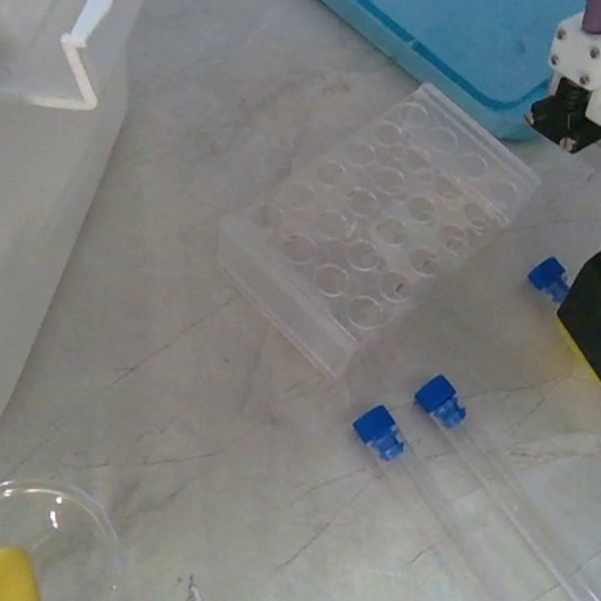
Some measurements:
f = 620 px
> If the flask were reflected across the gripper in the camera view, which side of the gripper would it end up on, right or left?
right
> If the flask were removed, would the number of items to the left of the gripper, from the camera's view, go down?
yes
